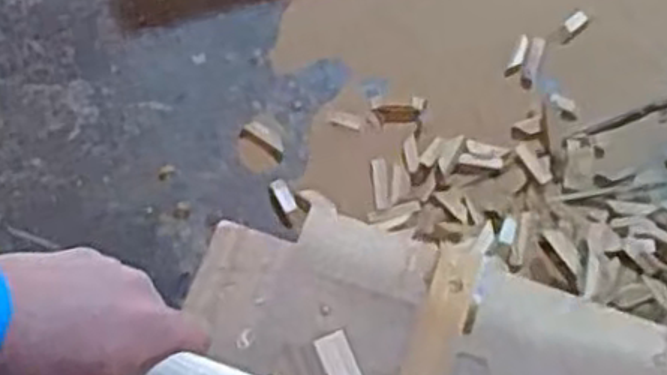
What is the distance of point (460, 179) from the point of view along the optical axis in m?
1.526

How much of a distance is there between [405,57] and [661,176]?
450 millimetres

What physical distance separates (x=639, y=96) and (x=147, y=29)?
82.5 cm

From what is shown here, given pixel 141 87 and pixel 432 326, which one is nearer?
pixel 432 326

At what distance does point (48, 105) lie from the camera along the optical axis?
1.583m

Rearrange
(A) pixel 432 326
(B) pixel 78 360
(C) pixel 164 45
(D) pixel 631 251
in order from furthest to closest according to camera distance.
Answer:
(C) pixel 164 45
(D) pixel 631 251
(A) pixel 432 326
(B) pixel 78 360

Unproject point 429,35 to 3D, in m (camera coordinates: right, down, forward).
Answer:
(0.161, -0.255, 1.614)

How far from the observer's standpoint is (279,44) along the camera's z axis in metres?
1.627

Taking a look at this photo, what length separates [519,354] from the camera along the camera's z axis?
1.957 ft

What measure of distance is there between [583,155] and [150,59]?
0.719m

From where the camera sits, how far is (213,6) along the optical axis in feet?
5.374

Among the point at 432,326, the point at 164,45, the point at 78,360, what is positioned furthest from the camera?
the point at 164,45

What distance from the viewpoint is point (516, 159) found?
1538 millimetres

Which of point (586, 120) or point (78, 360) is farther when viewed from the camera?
point (586, 120)

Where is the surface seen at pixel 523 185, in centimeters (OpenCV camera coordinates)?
(29.7, -0.4, 152.1)

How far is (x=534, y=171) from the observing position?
1530 millimetres

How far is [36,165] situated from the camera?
5.089 feet

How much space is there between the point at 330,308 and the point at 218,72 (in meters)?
1.040

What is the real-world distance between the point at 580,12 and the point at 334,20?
0.423 m

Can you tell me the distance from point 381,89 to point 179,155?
33.8 cm

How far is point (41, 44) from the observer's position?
1.626 metres

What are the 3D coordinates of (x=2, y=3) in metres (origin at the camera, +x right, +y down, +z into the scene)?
(-0.560, -0.312, 1.657)
